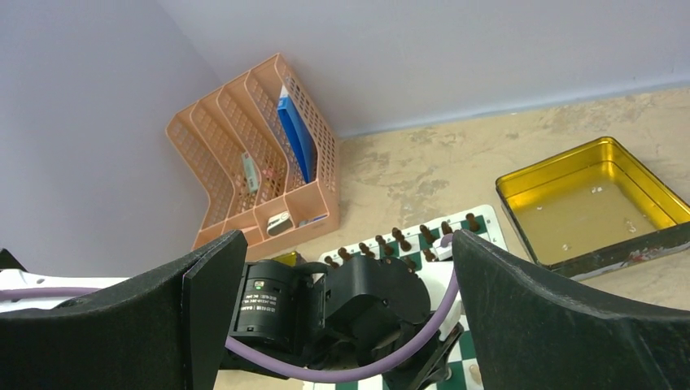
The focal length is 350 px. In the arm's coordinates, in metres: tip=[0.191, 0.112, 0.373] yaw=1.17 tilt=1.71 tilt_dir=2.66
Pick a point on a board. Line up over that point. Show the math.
Board: pixel (434, 271)
Going straight down, the gripper lands: below the image
Gap right in the image ≈ -0.003 m
Gap up in the image ≈ 0.088 m
Image right, in the arm's axes = (cos(yaw), sin(yaw)) = (cos(1.17), sin(1.17)) = (0.390, 0.921)
Image up, in the arm's axes = (-sin(yaw), cos(yaw)) = (-0.921, 0.390)
Move = gap right × image right + gap up × image up = -0.003 × (0.390, 0.921) + 0.088 × (-0.921, 0.390) = (-0.082, 0.032) m
New position = tip + move = (0.191, 0.112) + (-0.082, 0.032) = (0.109, 0.144) m
Length of the move = √((-0.082)² + 0.032²) = 0.088 m
Lined up already (within 0.02 m)? 0.088 ≥ 0.02, so no
